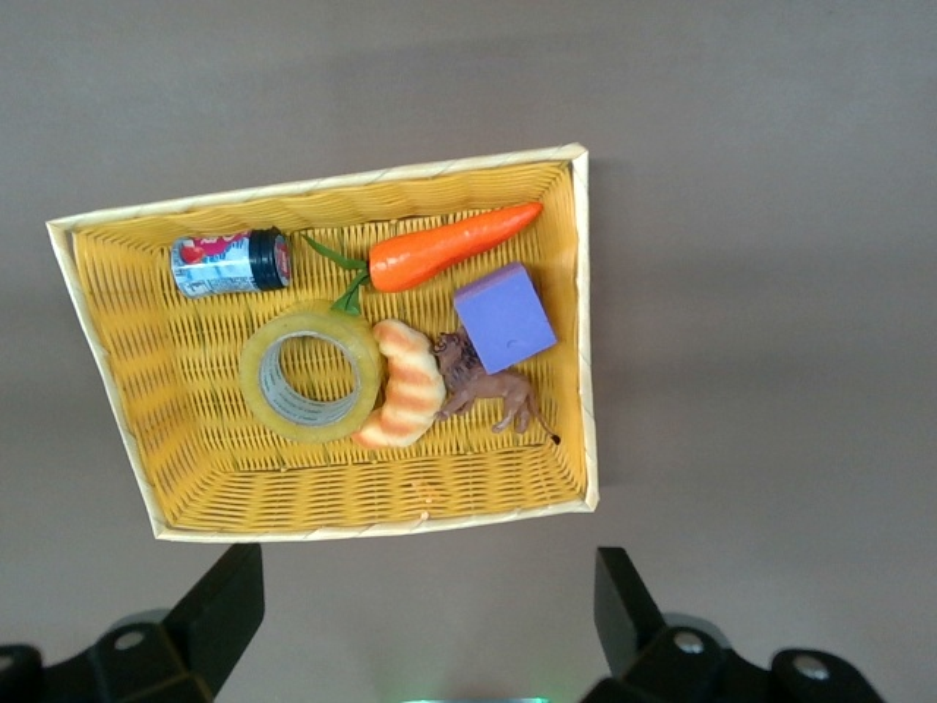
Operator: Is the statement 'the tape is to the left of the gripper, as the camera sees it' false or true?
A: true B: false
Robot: A
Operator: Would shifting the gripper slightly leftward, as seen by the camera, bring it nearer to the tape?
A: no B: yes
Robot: B
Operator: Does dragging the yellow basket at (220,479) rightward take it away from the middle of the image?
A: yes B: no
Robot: B
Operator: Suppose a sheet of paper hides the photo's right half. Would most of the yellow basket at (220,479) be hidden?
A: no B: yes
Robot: A
